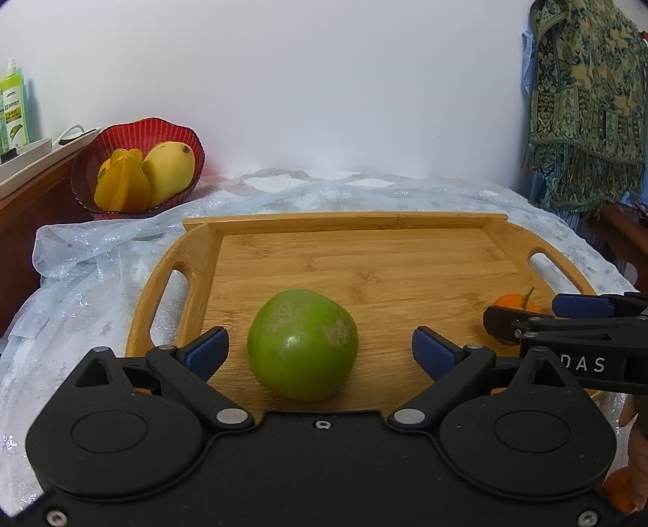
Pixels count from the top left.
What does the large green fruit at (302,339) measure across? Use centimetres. 5.3 centimetres
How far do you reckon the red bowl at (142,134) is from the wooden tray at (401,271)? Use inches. 18.6 inches
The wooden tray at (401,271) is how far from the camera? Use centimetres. 26.1 centimetres
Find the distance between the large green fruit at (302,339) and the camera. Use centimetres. 12.9 centimetres
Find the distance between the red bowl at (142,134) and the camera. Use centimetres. 42.7 centimetres
